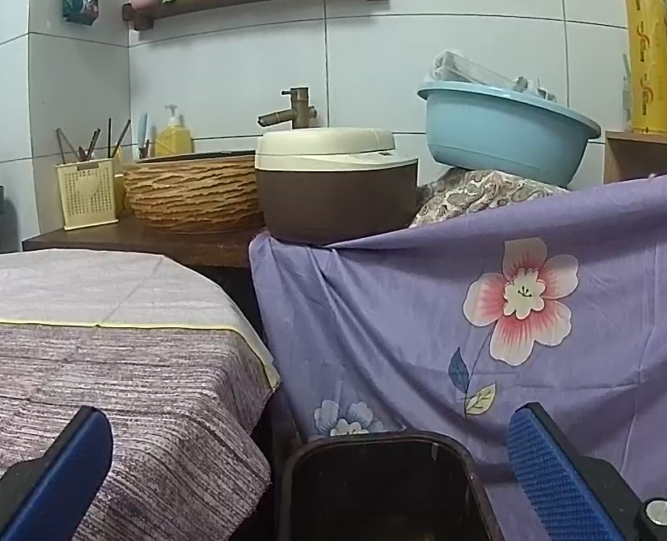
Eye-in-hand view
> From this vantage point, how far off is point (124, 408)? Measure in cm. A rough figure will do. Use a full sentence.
The z-distance from the camera to point (124, 408) is 34 cm.
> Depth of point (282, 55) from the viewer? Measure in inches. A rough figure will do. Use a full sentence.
In camera coordinates, point (282, 55) has a depth of 46 in.
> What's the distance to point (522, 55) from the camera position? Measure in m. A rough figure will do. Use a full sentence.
The range from the camera to point (522, 55) is 1.05 m.
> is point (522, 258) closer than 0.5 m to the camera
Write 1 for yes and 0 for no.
0
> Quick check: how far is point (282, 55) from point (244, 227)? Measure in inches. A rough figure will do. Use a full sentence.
Measured in 3D, the distance from point (282, 55) to point (244, 227) is 21 in.
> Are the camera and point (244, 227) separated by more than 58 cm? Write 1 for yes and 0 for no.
1
